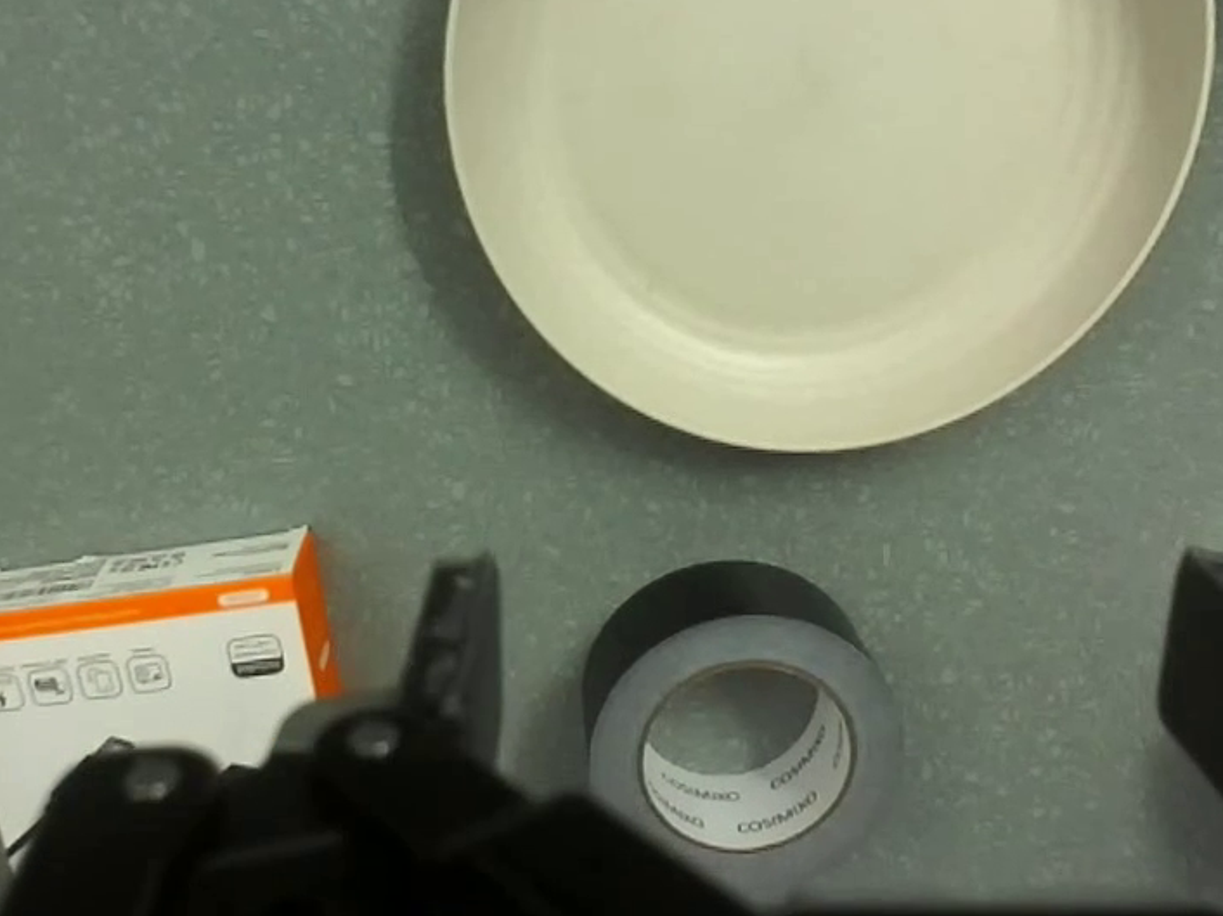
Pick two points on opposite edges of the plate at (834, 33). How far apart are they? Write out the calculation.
Physical size ≈ 25.1 cm
Edges: (451, 135), (1197, 135)
Size in the image = 1197 - 451 = 746 px
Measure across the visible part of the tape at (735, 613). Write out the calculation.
Physical size ≈ 12.5 cm
Edges: (610, 618), (874, 819)
Size in the image = √((874 - 610)² + (819 - 618)²) = 332 px
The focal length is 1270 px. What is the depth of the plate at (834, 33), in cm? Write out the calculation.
Depth = focal length · physical size / size in the image = 1270 · 25.1 / 746 = 42.7 cm
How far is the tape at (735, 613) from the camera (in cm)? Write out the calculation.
Depth = focal length · physical size / size in the image = 1270 · 12.5 / 332 = 47.8 cm
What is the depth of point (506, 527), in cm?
49.4
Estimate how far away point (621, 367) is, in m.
0.451
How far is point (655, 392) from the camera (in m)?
0.452
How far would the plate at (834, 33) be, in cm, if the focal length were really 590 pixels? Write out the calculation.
Depth = focal length · physical size / size in the image = 590 · 25.1 / 746 = 19.9 cm
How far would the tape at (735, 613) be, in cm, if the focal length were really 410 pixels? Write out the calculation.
Depth = focal length · physical size / size in the image = 410 · 12.5 / 332 = 15.4 cm
